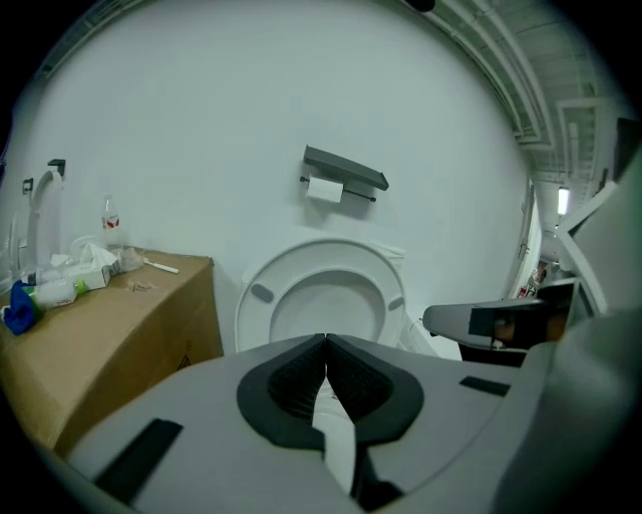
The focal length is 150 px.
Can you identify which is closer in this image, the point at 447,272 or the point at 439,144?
the point at 439,144

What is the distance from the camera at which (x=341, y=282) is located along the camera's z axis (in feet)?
0.937

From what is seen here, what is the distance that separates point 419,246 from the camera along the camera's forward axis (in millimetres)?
668

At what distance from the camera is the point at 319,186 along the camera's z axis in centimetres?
43.5

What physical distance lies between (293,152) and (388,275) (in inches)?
18.54

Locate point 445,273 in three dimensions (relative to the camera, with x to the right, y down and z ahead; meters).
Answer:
(0.763, 0.092, 0.780)

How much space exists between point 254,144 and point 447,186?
2.902 feet

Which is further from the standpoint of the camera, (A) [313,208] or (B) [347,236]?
(B) [347,236]

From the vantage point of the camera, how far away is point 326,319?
0.963 ft

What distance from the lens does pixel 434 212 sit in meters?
0.629

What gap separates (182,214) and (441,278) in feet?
4.289

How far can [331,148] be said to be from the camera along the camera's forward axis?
454 millimetres

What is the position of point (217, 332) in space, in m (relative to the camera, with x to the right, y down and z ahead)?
(-0.452, 0.322, 0.544)

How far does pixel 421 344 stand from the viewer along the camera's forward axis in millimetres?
519

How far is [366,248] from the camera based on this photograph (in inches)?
11.15

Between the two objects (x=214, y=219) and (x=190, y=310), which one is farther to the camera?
(x=214, y=219)

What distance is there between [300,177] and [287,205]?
4.12 inches

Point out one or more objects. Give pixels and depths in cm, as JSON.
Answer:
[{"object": "paper holder", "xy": [346, 172], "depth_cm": 41.5}, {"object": "upright seat", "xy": [321, 292], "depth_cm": 28.0}]
